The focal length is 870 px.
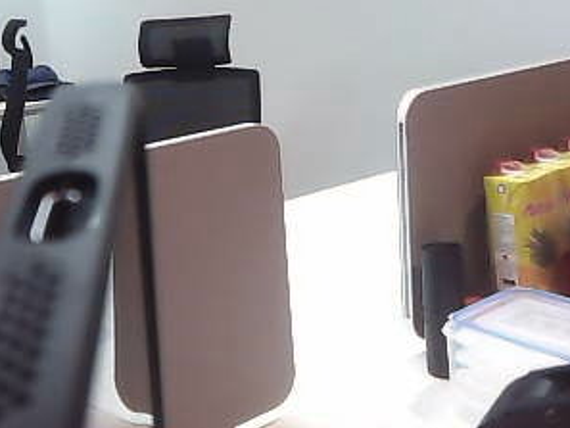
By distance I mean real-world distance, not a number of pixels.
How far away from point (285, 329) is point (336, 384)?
0.148 metres

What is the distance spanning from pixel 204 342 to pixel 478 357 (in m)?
0.289

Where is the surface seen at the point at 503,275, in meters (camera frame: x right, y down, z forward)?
(0.274, 0.076, 1.146)

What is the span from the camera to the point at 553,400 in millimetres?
391

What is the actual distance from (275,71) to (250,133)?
8.550 feet

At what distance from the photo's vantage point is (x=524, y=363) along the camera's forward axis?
91.4 centimetres

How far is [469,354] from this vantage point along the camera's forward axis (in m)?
0.969

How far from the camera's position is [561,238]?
114.3 cm

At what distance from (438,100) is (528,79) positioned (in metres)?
0.184

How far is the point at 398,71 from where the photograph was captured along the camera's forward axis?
9.807ft

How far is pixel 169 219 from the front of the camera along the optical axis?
860mm

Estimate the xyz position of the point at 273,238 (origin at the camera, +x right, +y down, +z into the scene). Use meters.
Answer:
(-0.013, 0.027, 0.956)

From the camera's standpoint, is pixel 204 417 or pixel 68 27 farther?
pixel 68 27

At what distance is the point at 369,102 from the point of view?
10.261 feet

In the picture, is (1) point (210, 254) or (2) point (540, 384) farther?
(1) point (210, 254)

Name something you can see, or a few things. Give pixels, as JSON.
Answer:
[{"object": "black phone", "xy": [25, 346]}]

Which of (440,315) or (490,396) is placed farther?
(440,315)

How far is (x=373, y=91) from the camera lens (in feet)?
10.162
